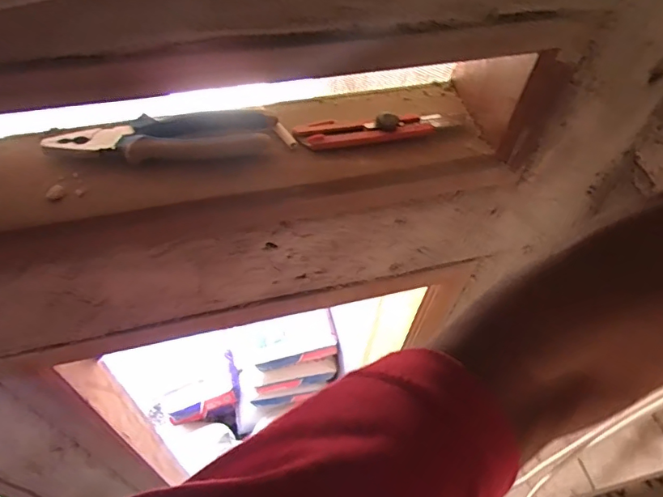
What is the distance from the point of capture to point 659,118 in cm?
50.9

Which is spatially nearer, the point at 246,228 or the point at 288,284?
the point at 246,228

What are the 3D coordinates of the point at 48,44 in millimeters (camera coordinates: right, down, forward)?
(-166, -120, 300)

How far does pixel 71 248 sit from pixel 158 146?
11.8cm

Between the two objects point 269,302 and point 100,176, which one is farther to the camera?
point 269,302

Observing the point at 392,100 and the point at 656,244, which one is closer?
the point at 656,244

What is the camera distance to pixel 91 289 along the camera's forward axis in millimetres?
505

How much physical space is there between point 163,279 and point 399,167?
264 millimetres

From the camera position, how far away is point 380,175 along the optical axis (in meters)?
0.503

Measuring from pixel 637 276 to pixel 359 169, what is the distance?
0.341 meters

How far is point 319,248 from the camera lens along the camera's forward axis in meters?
0.543

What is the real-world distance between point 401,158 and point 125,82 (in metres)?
0.260

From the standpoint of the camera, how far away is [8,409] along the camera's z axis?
0.671 meters

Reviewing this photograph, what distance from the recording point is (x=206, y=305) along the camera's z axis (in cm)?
57.8

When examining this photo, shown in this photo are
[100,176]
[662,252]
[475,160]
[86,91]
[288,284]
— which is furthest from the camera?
[288,284]

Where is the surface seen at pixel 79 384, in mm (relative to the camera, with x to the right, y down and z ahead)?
(-349, 189, 710)

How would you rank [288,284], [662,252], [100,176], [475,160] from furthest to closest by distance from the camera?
1. [288,284]
2. [475,160]
3. [100,176]
4. [662,252]

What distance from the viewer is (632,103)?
1.614 feet

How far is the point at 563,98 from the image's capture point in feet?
1.480

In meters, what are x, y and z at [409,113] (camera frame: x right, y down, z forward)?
(0.078, -0.135, 0.512)

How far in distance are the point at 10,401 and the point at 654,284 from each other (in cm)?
72.9

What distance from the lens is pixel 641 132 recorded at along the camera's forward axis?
1.729 ft

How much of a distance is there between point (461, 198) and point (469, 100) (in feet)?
0.335
